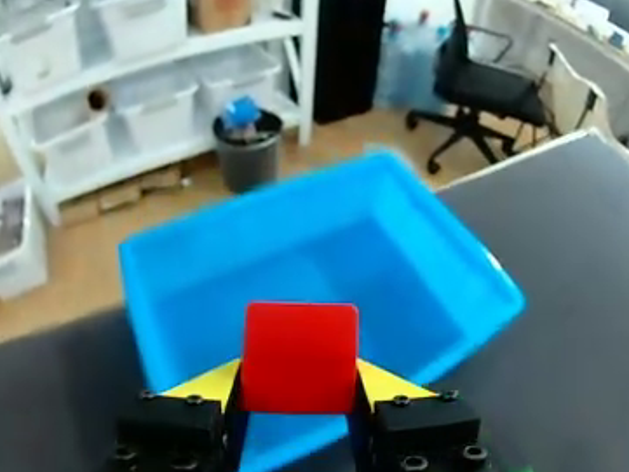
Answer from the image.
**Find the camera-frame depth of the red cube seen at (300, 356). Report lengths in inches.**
3.9in.

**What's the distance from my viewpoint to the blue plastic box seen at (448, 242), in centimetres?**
26.4cm.

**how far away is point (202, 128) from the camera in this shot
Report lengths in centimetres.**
131.2cm.

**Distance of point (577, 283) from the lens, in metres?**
0.316m.

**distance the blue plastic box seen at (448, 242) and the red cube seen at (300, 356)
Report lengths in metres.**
0.198m.

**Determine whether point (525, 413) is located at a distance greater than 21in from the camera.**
No.

